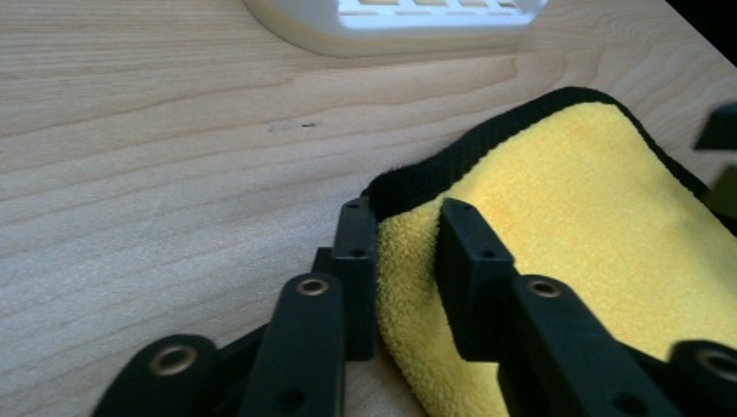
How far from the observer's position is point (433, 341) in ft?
0.28

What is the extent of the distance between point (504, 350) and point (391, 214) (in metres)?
0.04

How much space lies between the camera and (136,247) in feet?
0.30

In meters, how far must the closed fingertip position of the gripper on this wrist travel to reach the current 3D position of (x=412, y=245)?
0.02

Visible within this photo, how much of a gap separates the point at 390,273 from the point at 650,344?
0.289 ft

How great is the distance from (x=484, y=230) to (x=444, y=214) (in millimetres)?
12

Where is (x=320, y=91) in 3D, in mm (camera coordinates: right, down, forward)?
(-17, -43, 140)

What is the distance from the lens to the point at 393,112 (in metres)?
0.15

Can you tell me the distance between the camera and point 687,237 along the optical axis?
0.17 m

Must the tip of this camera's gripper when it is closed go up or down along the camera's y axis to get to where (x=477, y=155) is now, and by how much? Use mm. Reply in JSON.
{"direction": "up", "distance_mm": 25}

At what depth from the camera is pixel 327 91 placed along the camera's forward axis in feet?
0.46

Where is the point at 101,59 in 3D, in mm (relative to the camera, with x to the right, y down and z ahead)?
(-79, -44, 112)

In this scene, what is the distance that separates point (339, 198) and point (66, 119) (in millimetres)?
77

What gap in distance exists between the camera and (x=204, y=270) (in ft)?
0.31

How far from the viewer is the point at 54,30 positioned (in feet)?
0.36

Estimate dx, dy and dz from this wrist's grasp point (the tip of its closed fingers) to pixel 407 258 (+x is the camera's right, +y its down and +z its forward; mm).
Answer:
(-1, 5, -22)

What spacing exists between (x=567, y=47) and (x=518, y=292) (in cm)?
23.7

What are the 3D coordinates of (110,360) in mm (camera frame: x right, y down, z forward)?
(-54, 32, 78)

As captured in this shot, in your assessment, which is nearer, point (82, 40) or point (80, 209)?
point (80, 209)

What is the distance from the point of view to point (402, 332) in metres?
0.09

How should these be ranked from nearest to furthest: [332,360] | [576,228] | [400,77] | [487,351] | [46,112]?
[332,360] → [487,351] → [46,112] → [576,228] → [400,77]

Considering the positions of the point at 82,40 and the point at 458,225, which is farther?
the point at 82,40

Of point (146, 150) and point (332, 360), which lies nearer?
point (332, 360)

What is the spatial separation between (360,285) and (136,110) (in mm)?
86

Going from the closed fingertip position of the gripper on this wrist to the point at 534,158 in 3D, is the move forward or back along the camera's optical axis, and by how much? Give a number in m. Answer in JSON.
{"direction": "forward", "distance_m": 0.035}

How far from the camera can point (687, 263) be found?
6.15 inches

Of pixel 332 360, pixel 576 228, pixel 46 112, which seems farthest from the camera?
pixel 576 228
